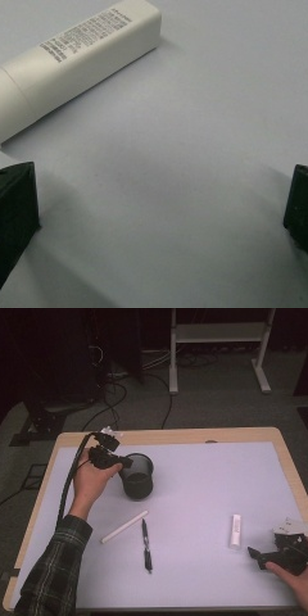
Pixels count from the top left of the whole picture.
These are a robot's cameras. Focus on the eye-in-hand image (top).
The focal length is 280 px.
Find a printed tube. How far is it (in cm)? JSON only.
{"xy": [61, 66], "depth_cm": 10.4}
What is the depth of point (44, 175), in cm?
10.7
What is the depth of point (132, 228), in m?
0.097
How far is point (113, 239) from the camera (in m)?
0.096
